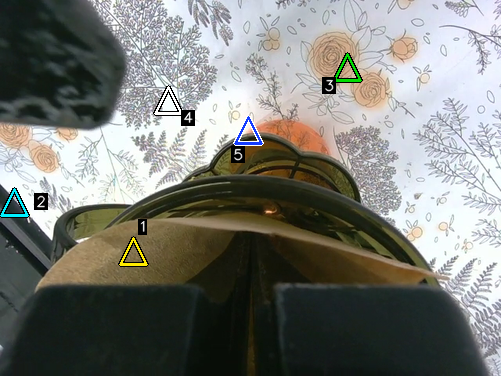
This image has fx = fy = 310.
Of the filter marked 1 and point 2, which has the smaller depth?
The filter marked 1.
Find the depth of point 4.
Around 27.1 centimeters.
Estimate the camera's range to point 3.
Around 25.1 centimeters.
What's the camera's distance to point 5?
Around 27.3 centimeters.
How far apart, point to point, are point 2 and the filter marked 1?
Around 32.7 centimeters.
